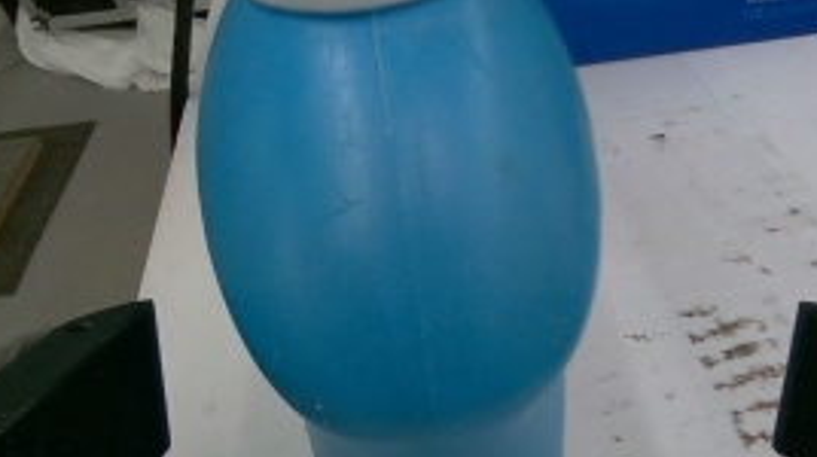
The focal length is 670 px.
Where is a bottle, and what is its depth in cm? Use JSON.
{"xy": [410, 275], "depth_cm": 7.6}
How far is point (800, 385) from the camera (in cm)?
9.2
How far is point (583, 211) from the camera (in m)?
0.084
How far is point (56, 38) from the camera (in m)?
1.871
